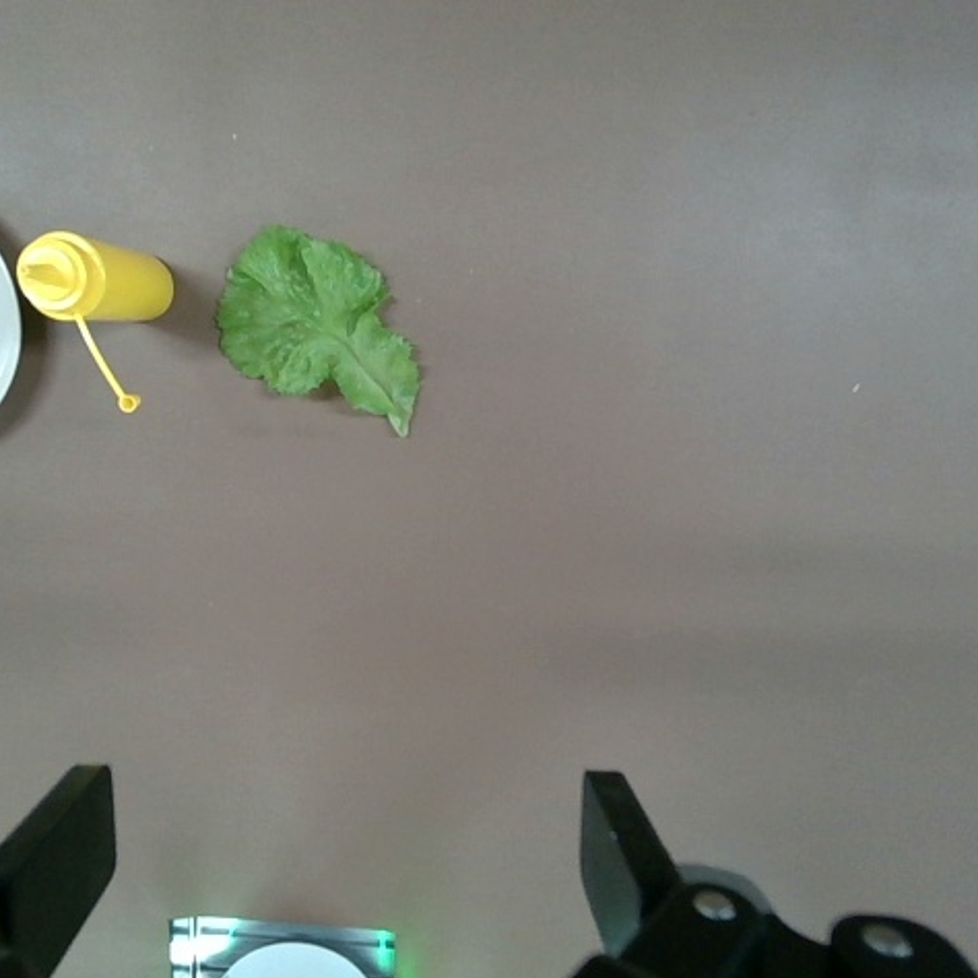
[request] Compute the distance along the gripper's forward axis from the finger tips to the yellow squeeze bottle at (79, 279). Use cm. Number only.
[reply] 28.7
[request] Which way and how far, horizontally and vertically, to line the fingers up with the yellow squeeze bottle at (79, 279), in cm?
[reply] 16.4 left, then 14.6 up
[request] Is the lettuce at (300, 320) positioned to the left or right of the gripper in this frame?
[reply] left
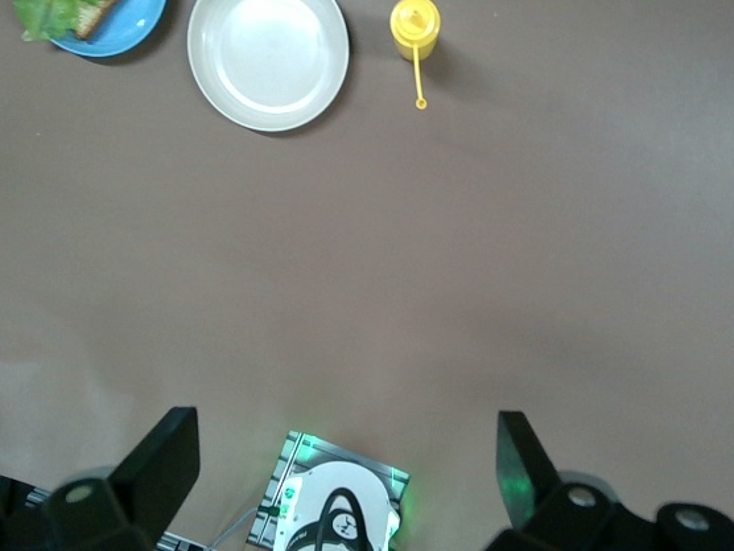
[request] Compute the distance along the gripper's forward axis from the finger tips to the yellow squeeze bottle at (416, 19). Use cm. Number only.
[reply] 34.8
[request] Which way and how far, horizontally and vertically, to line the fingers up with the yellow squeeze bottle at (416, 19), in cm?
[reply] 4.3 right, then 22.7 up
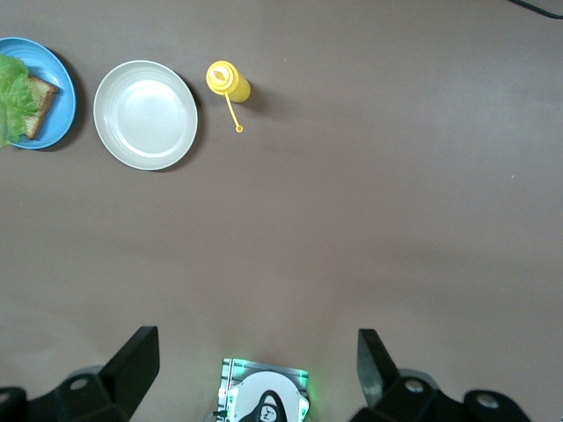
[request] Compute the distance along the gripper's forward axis from the finger tips to the yellow squeeze bottle at (225, 81). Use cm. Number only.
[reply] 35.3
[request] Which way and how far, horizontally and vertically, to line the fingers up with the yellow squeeze bottle at (225, 81), in cm?
[reply] 7.0 left, then 21.0 up
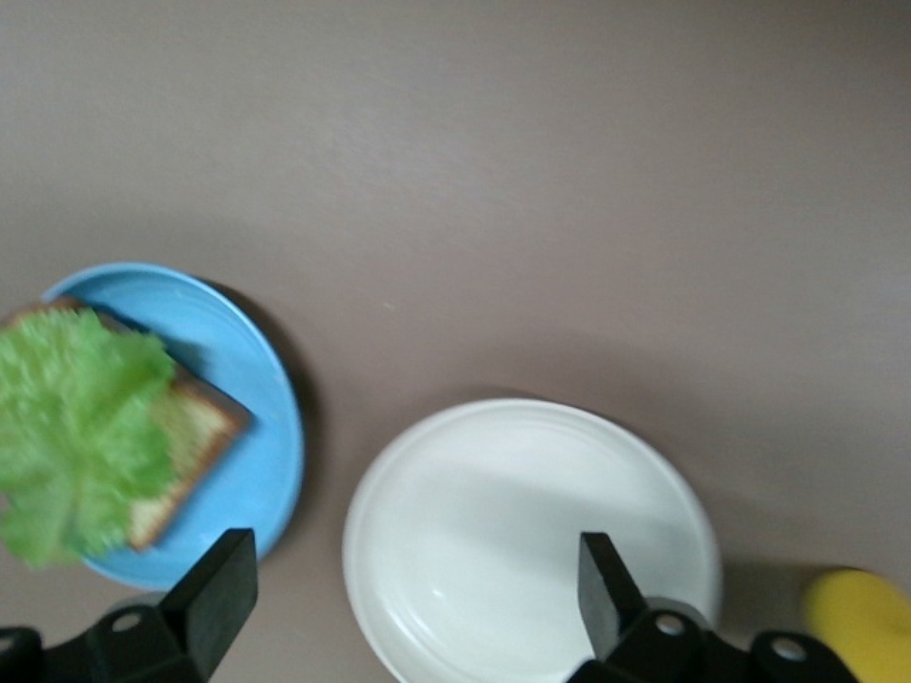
[request] Compute the distance along the gripper's forward axis from the finger tips to the blue plate at (251, 490). Use cm. Number only.
[reply] 17.0
